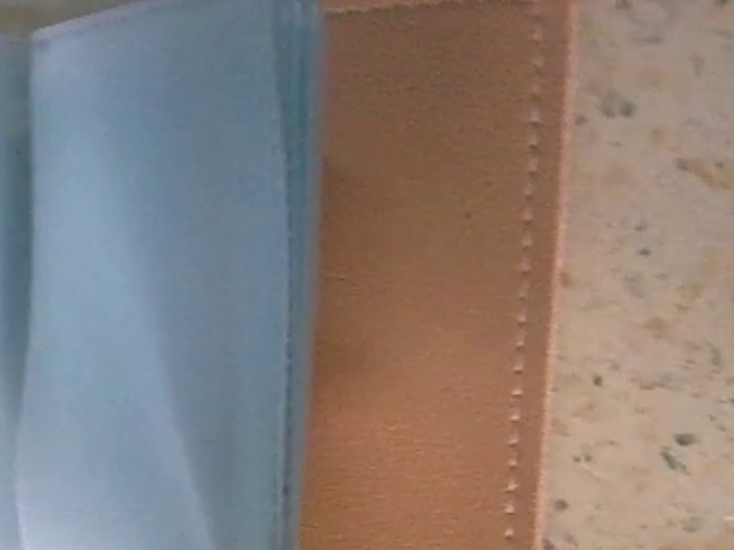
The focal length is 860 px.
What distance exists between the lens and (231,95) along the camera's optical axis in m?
0.10

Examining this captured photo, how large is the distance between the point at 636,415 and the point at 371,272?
37 millimetres

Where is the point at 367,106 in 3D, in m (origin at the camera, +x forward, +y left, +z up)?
(0.115, 0.000, 0.022)

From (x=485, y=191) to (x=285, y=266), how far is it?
0.03 meters

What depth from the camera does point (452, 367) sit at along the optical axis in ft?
0.36

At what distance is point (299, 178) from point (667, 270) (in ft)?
0.15

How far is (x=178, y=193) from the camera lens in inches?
4.03

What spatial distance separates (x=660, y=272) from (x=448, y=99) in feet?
0.11

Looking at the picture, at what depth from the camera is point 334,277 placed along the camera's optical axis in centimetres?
11.5

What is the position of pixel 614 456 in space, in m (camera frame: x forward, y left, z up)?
(0.108, -0.030, -0.022)

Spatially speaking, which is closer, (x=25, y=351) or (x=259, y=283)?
(x=259, y=283)

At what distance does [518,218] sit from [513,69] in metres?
0.02

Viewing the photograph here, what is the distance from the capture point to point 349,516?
11.4cm

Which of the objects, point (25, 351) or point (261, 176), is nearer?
point (261, 176)

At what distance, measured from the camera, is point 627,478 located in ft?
0.35

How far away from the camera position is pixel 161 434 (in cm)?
10.5

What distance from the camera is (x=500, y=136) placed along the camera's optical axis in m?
0.11

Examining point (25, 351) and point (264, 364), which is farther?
point (25, 351)

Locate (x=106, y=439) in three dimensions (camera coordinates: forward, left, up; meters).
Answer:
(0.110, 0.035, -0.022)

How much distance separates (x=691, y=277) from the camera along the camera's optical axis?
0.341 feet

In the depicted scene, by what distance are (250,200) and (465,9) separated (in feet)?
0.12
